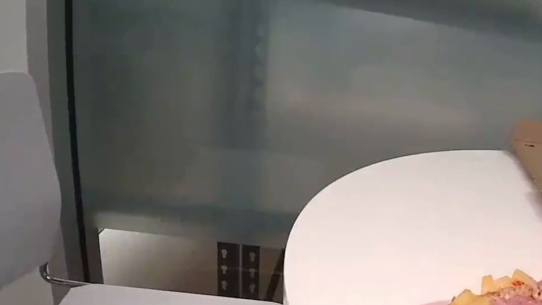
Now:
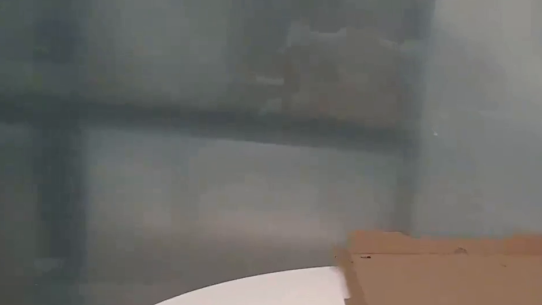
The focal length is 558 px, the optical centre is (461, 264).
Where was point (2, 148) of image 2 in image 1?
[183, 12]
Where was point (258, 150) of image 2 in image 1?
[431, 31]
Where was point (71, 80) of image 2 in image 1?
out of view
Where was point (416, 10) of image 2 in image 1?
out of view
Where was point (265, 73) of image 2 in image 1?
out of view
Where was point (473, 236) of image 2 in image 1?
out of view
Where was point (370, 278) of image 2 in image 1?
out of view
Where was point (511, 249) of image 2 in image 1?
out of view
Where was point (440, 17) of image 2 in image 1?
out of view
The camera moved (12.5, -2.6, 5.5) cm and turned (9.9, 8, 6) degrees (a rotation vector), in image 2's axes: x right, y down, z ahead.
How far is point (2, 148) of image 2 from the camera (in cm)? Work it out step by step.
In image 1: (183, 12)
Lens distortion: too large to triangulate
Depth ~ 81.4 cm
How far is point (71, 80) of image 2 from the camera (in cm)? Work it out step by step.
In image 1: out of view, so can't triangulate
Depth ~ 81.8 cm
